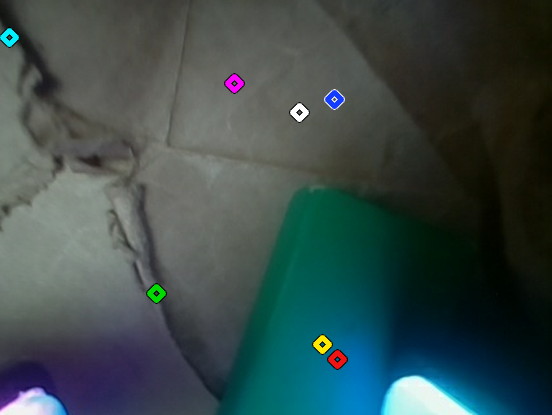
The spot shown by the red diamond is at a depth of 7 centimeters.
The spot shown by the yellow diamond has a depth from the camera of 7 centimeters.
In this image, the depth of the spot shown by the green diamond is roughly 8 centimeters.
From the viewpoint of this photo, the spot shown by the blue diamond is 9 centimeters away.
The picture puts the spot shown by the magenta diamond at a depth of 8 centimeters.
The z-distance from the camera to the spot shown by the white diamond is 9 centimeters.
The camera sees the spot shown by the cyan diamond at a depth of 8 centimeters.
